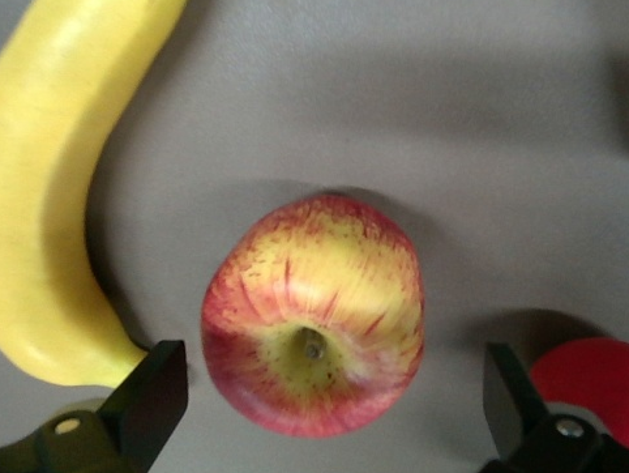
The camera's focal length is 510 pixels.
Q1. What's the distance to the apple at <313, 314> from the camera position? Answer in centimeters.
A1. 14.3

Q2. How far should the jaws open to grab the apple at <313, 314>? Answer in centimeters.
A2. 6.7

